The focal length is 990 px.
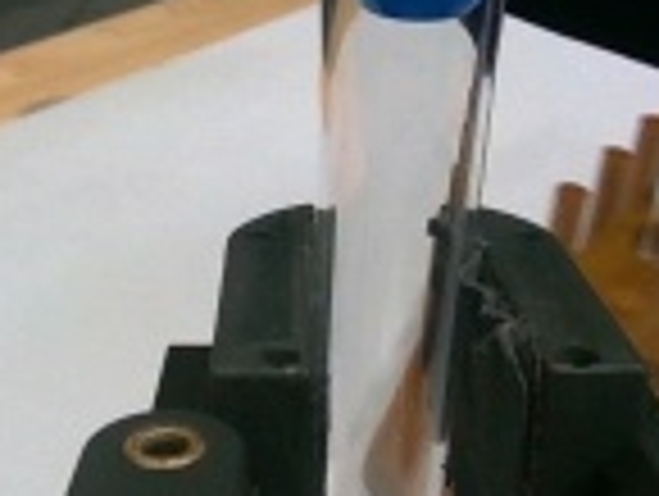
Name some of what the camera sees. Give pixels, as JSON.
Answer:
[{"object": "glass test tube", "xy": [411, 238]}]

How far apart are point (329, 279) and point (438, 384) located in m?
0.014

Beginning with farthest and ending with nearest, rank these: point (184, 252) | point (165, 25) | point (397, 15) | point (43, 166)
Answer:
point (165, 25) > point (43, 166) > point (184, 252) > point (397, 15)

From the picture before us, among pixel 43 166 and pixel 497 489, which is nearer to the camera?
pixel 497 489

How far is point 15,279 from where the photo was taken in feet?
1.149

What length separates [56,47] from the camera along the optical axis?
1.824 feet

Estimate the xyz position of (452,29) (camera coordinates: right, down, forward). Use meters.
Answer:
(0.008, -0.014, 0.066)

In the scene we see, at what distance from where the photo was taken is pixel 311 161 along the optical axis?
437 millimetres

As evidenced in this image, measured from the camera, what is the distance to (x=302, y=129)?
0.460 m

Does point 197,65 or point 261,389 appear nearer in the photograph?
point 261,389

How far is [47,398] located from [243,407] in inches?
9.57

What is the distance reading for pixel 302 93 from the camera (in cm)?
49.2

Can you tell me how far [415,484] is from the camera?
3.45 inches

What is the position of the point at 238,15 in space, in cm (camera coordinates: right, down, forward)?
(-5.7, -14.4, 61.3)

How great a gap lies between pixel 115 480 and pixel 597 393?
0.117 ft

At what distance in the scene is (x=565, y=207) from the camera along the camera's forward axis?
0.960 feet

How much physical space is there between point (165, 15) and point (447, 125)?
562mm

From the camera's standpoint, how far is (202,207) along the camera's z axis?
0.401m
